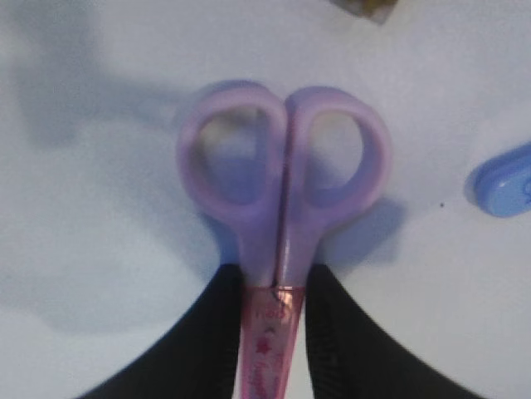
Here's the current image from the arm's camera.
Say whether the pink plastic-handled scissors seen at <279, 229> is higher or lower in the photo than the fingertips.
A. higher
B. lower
A.
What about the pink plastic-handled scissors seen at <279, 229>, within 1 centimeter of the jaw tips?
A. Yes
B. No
B.
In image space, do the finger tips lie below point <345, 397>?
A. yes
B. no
B.
